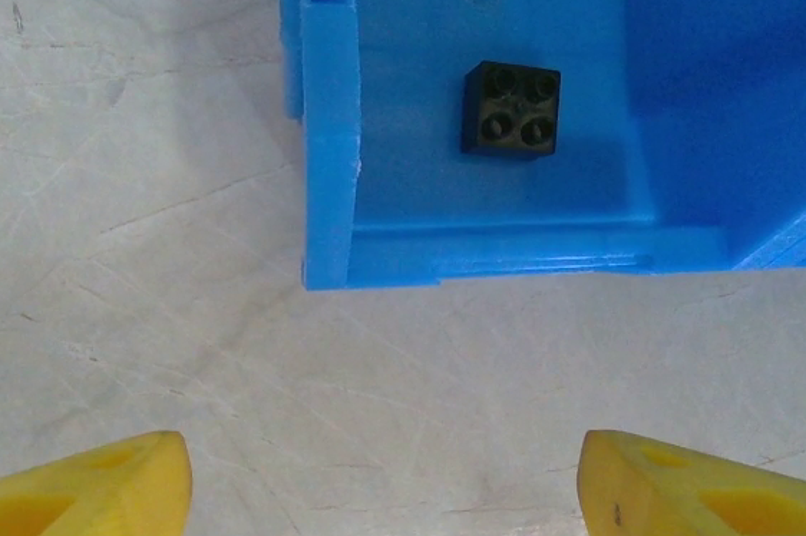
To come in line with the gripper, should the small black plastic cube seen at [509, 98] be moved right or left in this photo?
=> Left
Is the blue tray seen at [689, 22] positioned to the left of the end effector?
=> No
